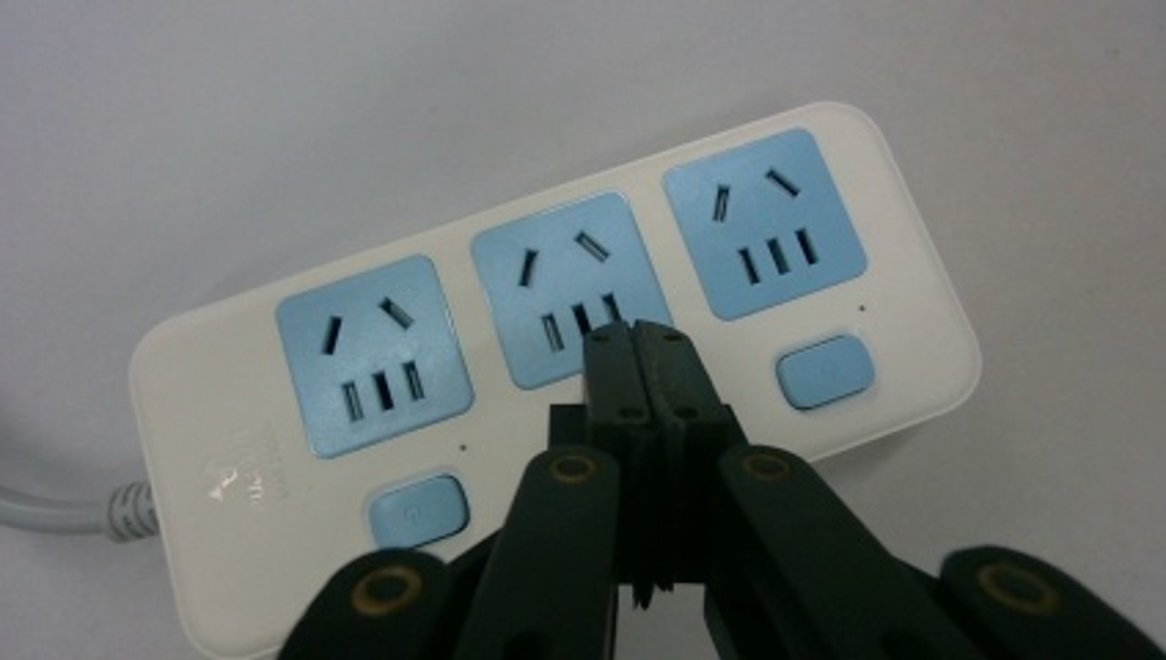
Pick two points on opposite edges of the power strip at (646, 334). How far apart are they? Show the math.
True size ≈ 16.5 cm
Endpoints: (157, 507), (927, 236)
Apparent size = √((927 - 157)² + (507 - 236)²) = 816 px
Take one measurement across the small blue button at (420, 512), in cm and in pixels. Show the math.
True size ≈ 1.9 cm
Endpoints: (371, 529), (465, 497)
Apparent size = √((465 - 371)² + (529 - 497)²) = 99 px
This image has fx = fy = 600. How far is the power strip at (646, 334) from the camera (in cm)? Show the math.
Distance from the camera = focal length × true size / apparent size = 600 × 16.5 / 816 = 12.1 cm
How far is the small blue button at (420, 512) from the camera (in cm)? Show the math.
Distance from the camera = focal length × true size / apparent size = 600 × 1.9 / 99 = 11.5 cm
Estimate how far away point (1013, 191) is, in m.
0.154
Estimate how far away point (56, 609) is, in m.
0.140
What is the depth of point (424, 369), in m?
0.119
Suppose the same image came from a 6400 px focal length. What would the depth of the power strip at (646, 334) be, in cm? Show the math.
Distance from the camera = focal length × true size / apparent size = 6400 × 16.5 / 816 = 129.4 cm
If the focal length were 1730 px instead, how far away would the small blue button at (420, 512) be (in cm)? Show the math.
Distance from the camera = focal length × true size / apparent size = 1730 × 1.9 / 99 = 33.2 cm
